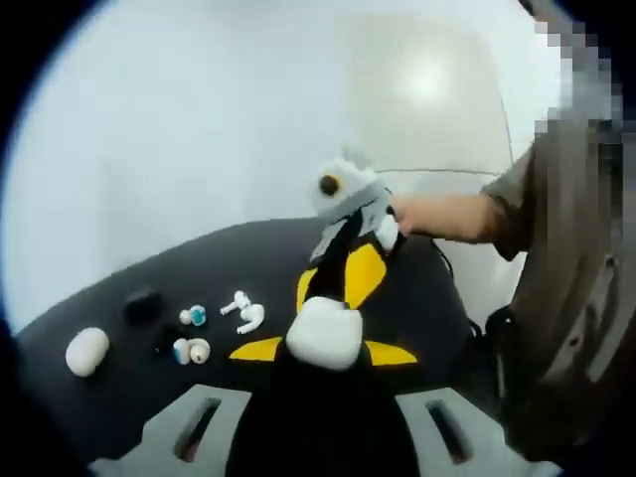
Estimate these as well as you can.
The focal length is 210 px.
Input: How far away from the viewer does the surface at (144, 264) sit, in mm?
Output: Depth: 382mm.
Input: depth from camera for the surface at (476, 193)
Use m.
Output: 0.586m or so.
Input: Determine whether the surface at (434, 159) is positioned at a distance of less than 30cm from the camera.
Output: nope
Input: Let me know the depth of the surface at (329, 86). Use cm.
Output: Looks like 60.3cm.
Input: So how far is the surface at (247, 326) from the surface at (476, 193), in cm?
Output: About 78.3cm, straight-line.
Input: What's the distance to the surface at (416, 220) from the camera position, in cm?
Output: 27.3cm, roughly.
